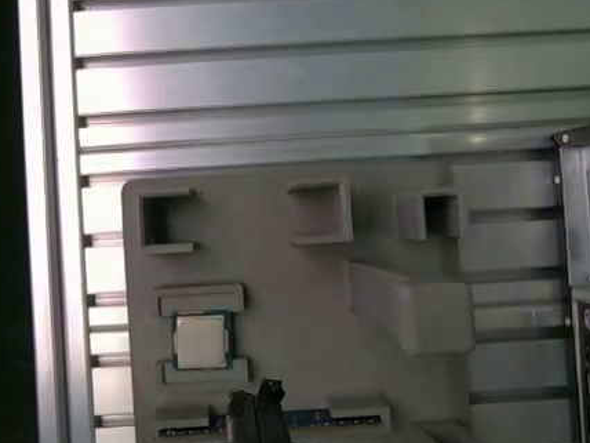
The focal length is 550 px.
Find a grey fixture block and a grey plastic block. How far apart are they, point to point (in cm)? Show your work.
Grey fixture block: pixel (422, 214), depth ≈ 31.8 cm
Grey plastic block: pixel (425, 315), depth ≈ 21.8 cm
Gap in the image plane ≈ 5.2 cm
Depth gap = 31.8 - 21.8 = 10.0 cm
Straight-line distance = sqrt(gap in the image plane^2 + depth gap^2) = sqrt(5.2^2 + 10.0^2) = 11.3 cm
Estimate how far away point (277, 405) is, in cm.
15.3
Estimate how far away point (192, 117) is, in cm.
37.1
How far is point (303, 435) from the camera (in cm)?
34.8
